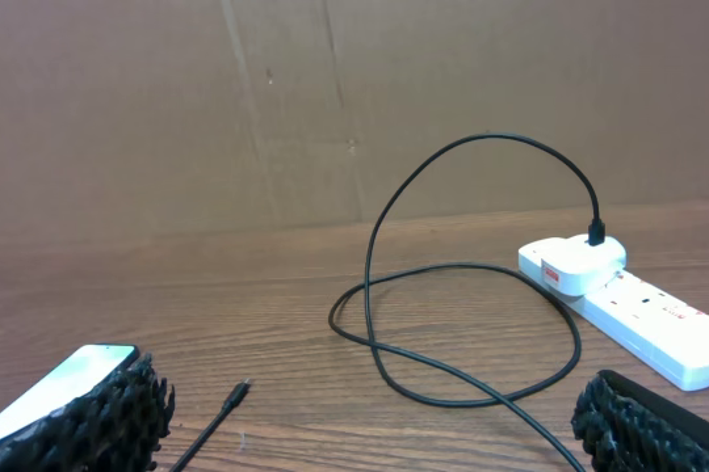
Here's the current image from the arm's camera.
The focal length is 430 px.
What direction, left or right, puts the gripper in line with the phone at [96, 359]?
From what I can see, left.
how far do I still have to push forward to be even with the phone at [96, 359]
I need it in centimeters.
About 26.0 centimeters along the axis.
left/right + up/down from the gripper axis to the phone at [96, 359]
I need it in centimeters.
The gripper should go 29.1 centimeters left and 22.1 centimeters down.
